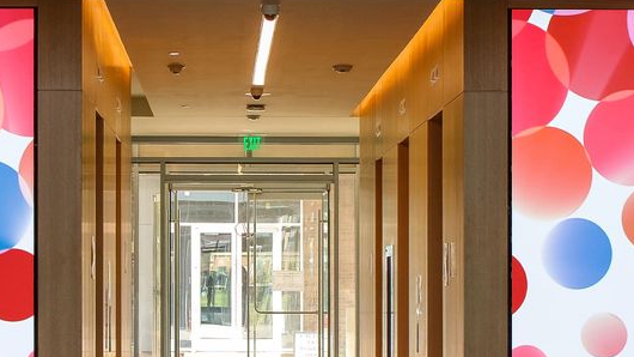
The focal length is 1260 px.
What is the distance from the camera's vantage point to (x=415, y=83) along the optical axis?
11114 mm

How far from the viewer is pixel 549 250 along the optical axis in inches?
349

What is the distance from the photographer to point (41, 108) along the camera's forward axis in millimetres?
8688

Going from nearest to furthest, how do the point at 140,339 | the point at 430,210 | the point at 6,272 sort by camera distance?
the point at 6,272, the point at 430,210, the point at 140,339

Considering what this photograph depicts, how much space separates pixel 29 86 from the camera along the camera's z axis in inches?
343

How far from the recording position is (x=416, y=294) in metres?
11.2

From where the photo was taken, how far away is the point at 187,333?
18.3 m

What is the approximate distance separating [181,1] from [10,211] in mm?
1938

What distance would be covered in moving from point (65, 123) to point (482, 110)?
2906mm

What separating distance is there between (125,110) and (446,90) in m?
3.71

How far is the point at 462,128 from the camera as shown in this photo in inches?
350

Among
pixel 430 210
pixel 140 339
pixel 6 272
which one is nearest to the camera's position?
pixel 6 272

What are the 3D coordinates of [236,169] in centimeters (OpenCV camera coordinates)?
(-118, -13, 1838)

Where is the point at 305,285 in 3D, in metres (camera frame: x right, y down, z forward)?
(-0.17, 1.58, 18.48)

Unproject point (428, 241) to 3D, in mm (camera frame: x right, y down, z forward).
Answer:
(959, 541, 10824)

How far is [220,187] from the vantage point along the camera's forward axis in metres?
18.3

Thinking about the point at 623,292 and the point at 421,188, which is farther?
the point at 421,188

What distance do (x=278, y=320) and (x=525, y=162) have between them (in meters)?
9.95

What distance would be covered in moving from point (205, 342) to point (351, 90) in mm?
6154

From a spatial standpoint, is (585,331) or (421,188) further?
(421,188)

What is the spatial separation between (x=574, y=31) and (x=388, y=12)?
1382 millimetres

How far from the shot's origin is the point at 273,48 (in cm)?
1103
